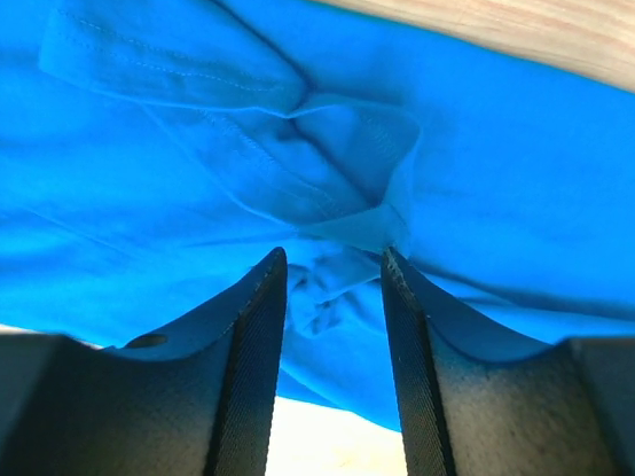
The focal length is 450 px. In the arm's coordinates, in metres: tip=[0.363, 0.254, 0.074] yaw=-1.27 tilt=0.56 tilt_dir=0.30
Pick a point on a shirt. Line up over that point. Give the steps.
Shirt: at (526, 188)
Where the gripper would land: (335, 225)
Error right in the image ≈ 0.083 m
Error up in the image ≈ 0.011 m
Image right, in the arm's axes = (cos(yaw), sin(yaw)) = (cos(-1.27), sin(-1.27)) = (0.296, -0.955)
Image up, in the arm's axes = (-sin(yaw), cos(yaw)) = (0.955, 0.296)
Move = error right · image right + error up · image up = 0.083 · (0.296, -0.955) + 0.011 · (0.955, 0.296) = (0.035, -0.076) m
Target = tip + move = (0.363, 0.254) + (0.035, -0.076) = (0.398, 0.178) m
Distance to move = √(0.035² + (-0.076)²) = 0.084 m
Already lined up (within 0.02 m)? 0.084 ≥ 0.02, so no
